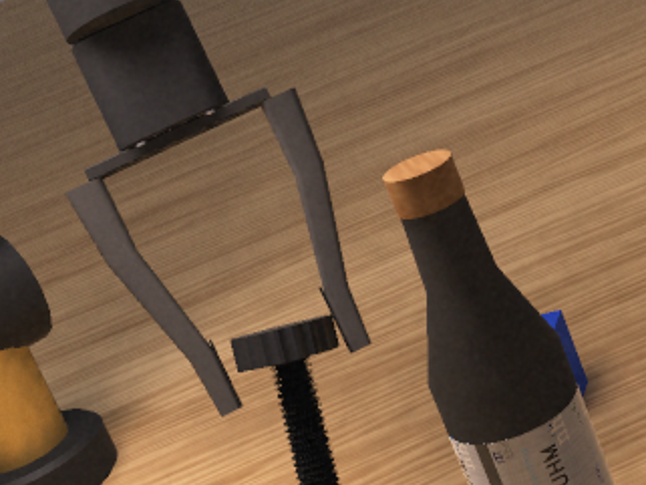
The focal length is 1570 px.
Q1. Less than 1200 mm from the camera: is that where the bolt near (304, 421) is?
A1. yes

Q2. What's the depth to the bottle near (522, 431)? Reply in plain English.
A2. The bottle near (522, 431) sits about 650 mm away.

Q3. Okay, the spot at (339, 427) versus the spot at (99, 371): which one's closer to the camera? Reply in plain English.
A3. It's the spot at (339, 427).

Q4. Range to the spot at (71, 423)? Reply in plain English.
A4. 1119 mm.

